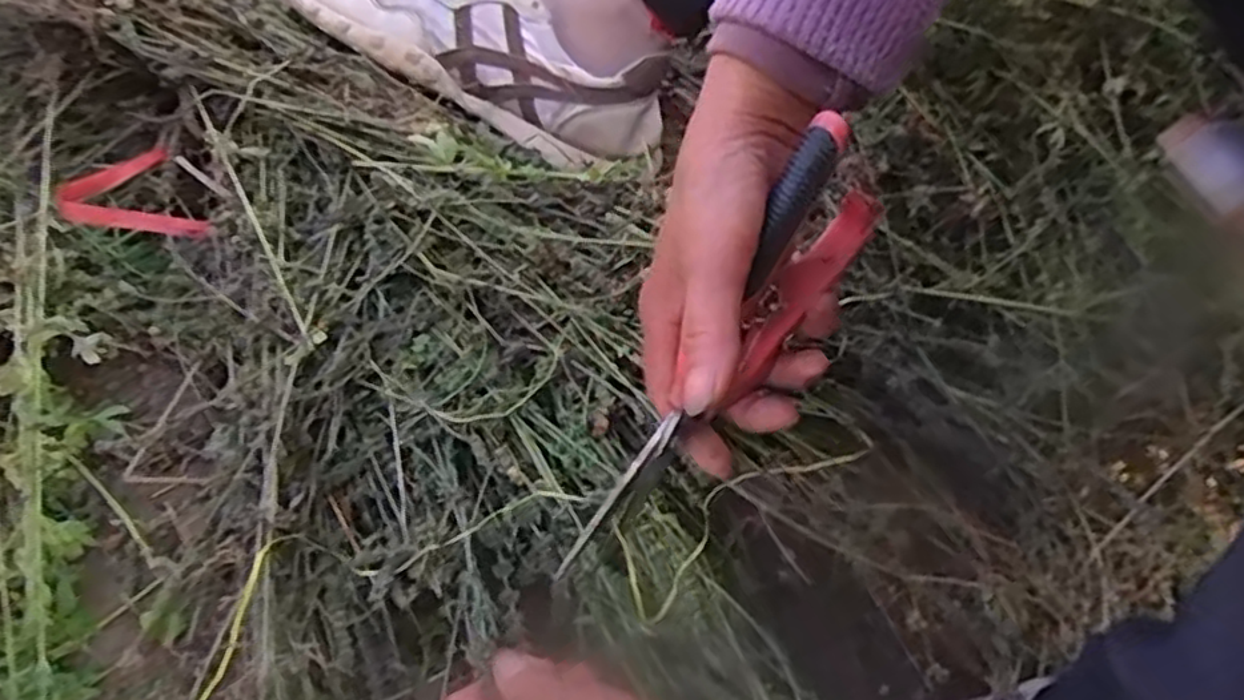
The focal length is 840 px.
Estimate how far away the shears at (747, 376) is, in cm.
33.4
